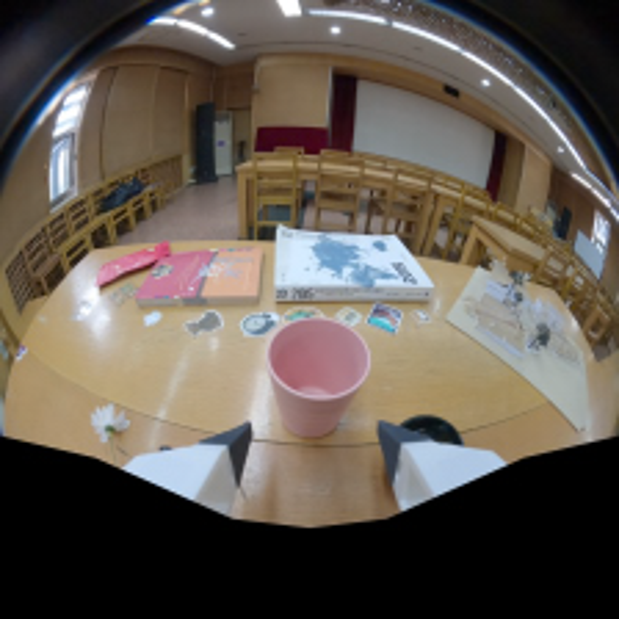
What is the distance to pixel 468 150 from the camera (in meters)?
4.545

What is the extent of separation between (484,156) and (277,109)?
19.708 ft

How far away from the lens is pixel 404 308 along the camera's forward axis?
0.395m

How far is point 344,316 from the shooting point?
14.43 inches

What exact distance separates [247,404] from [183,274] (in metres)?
0.282

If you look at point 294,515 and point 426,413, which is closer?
point 294,515

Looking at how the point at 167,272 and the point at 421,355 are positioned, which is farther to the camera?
the point at 167,272

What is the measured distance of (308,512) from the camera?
0.527 ft

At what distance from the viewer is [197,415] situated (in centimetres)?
22.6

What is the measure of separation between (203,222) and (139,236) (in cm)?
91.2

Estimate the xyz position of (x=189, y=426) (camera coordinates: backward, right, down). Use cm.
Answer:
(-21.4, -12.9, 12.4)

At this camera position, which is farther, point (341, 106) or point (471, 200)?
point (341, 106)

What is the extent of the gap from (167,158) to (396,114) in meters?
5.575

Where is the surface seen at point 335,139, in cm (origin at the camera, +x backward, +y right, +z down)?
(-501.0, 66.8, -440.3)

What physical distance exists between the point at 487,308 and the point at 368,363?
15.92 inches

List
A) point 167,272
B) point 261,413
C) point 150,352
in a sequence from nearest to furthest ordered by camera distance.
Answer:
point 261,413
point 150,352
point 167,272

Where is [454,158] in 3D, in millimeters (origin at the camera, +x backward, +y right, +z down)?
(-4852, 4127, -4347)

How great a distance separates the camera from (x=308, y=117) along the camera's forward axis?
13.263 feet

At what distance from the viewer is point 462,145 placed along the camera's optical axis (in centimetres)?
447.5

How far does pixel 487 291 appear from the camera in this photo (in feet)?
1.475

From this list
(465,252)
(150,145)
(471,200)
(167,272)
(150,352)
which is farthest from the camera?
(150,145)

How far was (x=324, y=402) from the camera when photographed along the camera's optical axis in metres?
0.155

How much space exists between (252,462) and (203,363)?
14.2cm
